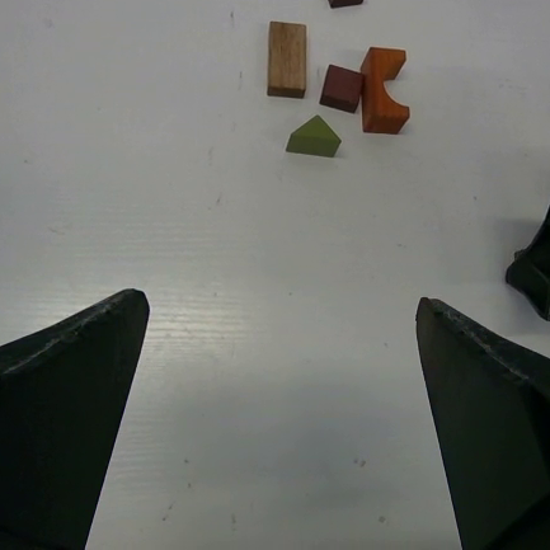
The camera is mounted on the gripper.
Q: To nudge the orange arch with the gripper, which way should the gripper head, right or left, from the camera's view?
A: right
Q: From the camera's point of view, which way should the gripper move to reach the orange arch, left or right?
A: right
